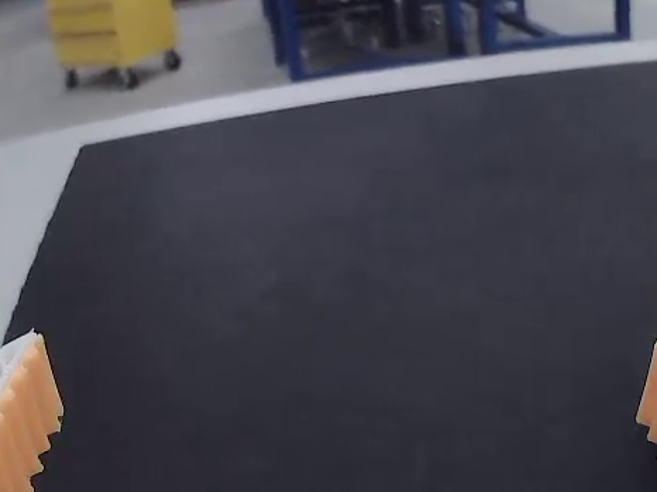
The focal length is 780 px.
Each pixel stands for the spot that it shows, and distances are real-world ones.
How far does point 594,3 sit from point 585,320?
5.02 meters

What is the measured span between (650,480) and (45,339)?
0.42 m

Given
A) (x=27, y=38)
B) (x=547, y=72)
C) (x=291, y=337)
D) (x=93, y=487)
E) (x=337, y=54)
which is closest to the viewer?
(x=93, y=487)

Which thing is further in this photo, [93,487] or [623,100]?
[623,100]

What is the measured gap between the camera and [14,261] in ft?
2.23

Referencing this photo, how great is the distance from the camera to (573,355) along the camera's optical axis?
44.7 centimetres

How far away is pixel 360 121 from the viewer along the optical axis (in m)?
0.90

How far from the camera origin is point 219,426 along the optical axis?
0.43 metres

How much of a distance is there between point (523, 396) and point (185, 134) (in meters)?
0.63

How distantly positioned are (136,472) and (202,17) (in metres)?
6.20

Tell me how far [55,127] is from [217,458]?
12.411 ft

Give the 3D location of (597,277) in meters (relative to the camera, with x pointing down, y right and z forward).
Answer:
(0.023, 0.190, 0.525)

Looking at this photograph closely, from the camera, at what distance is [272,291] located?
0.57 m

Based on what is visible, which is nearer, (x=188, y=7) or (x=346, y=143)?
(x=346, y=143)

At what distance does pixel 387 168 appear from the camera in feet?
2.48

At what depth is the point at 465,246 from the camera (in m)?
0.59

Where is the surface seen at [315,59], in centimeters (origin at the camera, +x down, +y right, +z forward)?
(-100.3, -7.6, 411.8)

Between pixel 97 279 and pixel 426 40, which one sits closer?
pixel 97 279

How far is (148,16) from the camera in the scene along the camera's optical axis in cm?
440.0

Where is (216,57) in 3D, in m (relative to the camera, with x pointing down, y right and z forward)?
(-1.183, -0.710, 4.740)

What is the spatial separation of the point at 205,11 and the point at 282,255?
6246mm

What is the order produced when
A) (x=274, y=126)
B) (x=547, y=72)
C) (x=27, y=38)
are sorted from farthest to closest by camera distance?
1. (x=27, y=38)
2. (x=547, y=72)
3. (x=274, y=126)

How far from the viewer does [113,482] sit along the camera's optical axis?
397mm
